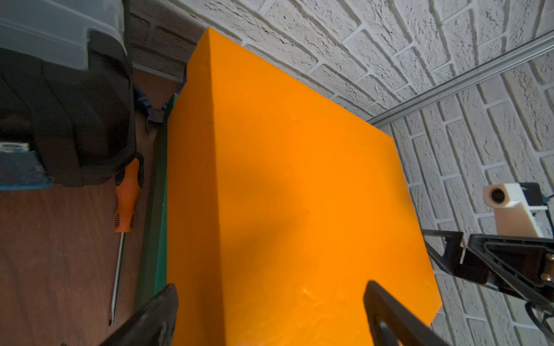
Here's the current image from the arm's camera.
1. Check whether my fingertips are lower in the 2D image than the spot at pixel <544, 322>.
no
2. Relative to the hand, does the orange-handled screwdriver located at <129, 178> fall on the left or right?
left
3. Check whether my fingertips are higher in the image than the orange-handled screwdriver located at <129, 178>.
no
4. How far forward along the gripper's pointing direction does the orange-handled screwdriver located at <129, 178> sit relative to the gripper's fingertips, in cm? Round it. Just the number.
16
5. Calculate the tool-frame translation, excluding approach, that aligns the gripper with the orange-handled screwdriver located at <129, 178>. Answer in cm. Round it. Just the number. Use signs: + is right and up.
[-19, -3]
